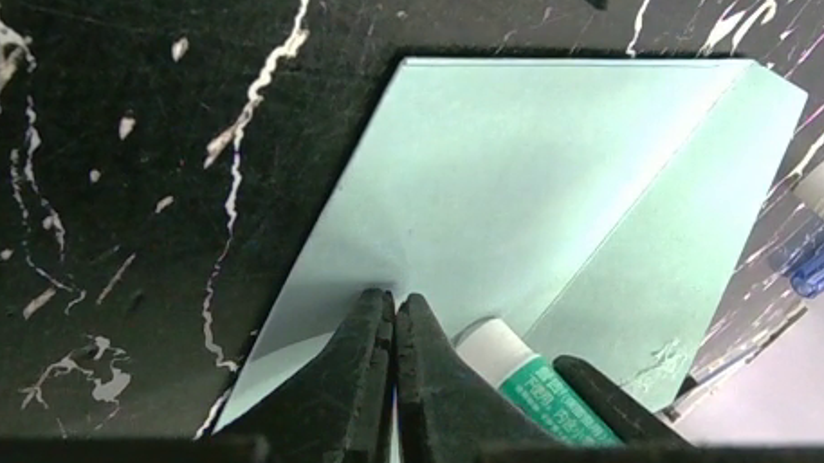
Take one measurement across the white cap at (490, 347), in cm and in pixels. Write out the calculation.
True size: about 1.4 cm
Endpoints: (470, 328), (513, 370)
Apparent size = sqrt((513 - 470)^2 + (370 - 328)^2) = 60 px
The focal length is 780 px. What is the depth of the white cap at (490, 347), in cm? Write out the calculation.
Depth = focal length * true size / apparent size = 780 * 1.4 / 60 = 18.2 cm
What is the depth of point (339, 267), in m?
0.131
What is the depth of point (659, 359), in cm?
24.4
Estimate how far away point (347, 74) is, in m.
0.097
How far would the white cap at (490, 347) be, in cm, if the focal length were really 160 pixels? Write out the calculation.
Depth = focal length * true size / apparent size = 160 * 1.4 / 60 = 3.7 cm
